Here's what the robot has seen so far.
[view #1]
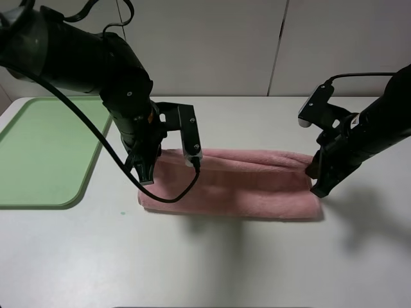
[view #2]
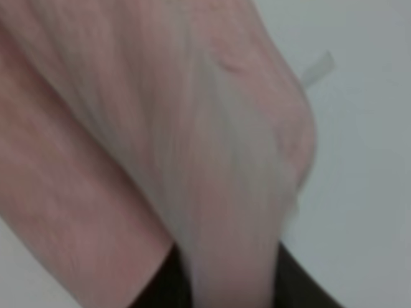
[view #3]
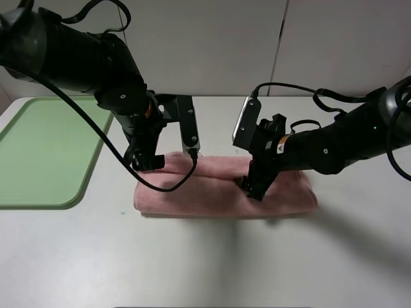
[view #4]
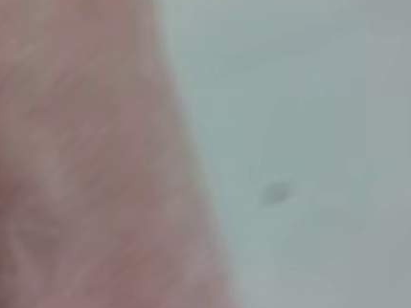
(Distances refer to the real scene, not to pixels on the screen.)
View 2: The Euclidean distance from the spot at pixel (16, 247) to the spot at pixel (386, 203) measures 16.8 centimeters.
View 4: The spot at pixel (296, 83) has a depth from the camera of 19.5 centimeters.
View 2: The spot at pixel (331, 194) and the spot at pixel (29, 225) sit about 13.3 centimeters from each other.
